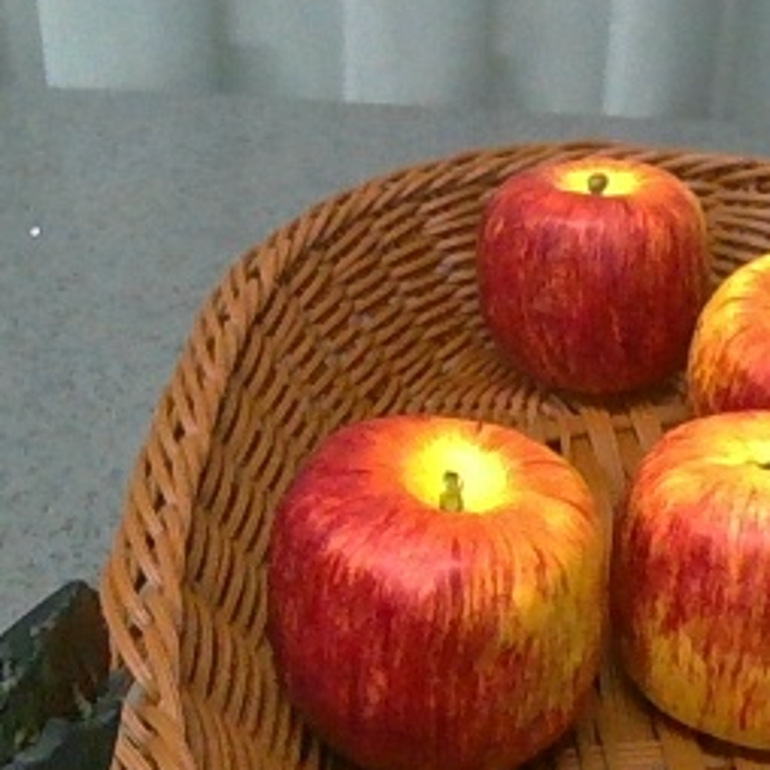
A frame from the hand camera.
If a pan meant to centre the red-and-yellow apple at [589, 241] went the right way but far too far, which edge of the view would the red-and-yellow apple drift toward, right or left?
[A] left
[B] right

A

Which way should the red-and-yellow apple slide to get farther from the centre of the photo, right or left?
[A] left
[B] right

B

